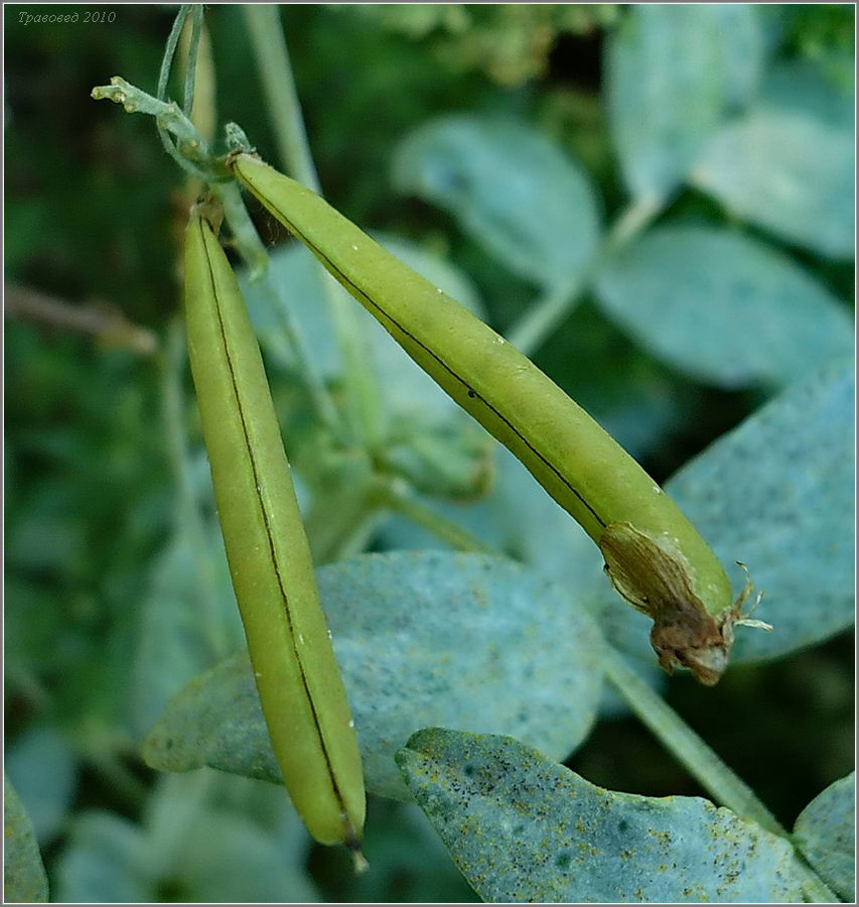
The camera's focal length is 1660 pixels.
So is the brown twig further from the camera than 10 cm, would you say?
yes

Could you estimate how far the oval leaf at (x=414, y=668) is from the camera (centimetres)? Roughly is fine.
13 cm

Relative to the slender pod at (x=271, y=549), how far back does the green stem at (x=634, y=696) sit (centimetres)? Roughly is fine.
3 cm

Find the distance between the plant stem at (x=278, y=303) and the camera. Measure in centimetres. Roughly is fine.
15 cm

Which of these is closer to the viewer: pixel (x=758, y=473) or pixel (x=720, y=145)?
pixel (x=758, y=473)

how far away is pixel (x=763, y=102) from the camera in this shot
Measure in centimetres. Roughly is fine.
21 cm

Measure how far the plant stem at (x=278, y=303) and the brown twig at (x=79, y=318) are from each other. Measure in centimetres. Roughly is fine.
5 cm

